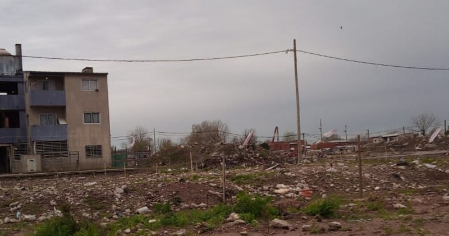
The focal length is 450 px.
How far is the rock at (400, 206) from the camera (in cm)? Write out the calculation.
Opposite edges: (393, 205), (405, 206)
Actual span ≈ 34.1 cm
Span in pixels = √((405 − 393)² + (206 − 205)²) = 12 px
Distance from the camera = focal length × actual span ÷ span in pixels = 450 × 34.1 ÷ 12 = 1278.8 cm
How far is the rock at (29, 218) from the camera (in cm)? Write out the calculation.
Opposite edges: (22, 217), (36, 218)
Actual span ≈ 39.9 cm
Span in pixels = √((36 − 22)² + (218 − 217)²) = 14 px
Distance from the camera = focal length × actual span ÷ span in pixels = 450 × 39.9 ÷ 14 = 1282.5 cm
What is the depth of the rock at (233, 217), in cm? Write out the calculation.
Opposite edges: (226, 220), (238, 214)
Actual span ≈ 33.7 cm
Span in pixels = √((238 − 226)² + (220 − 214)²) = 13 px
Distance from the camera = focal length × actual span ÷ span in pixels = 450 × 33.7 ÷ 13 = 1166.5 cm
